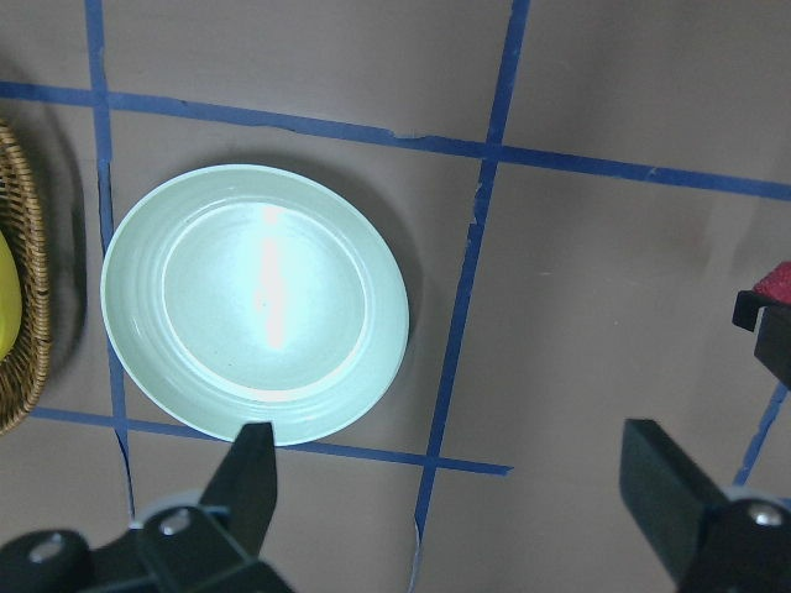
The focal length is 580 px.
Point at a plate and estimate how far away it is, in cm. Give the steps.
Pixel: (253, 295)
Opposite edges: (101, 289), (407, 317)
Size in the image = √((407 - 101)² + (317 - 289)²) = 307 px
Physical size ≈ 19.5 cm
Depth = focal length · physical size / size in the image = 580 · 19.5 / 307 = 36.8 cm
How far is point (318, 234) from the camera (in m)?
0.37
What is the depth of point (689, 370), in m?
0.41
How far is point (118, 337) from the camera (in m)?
0.38
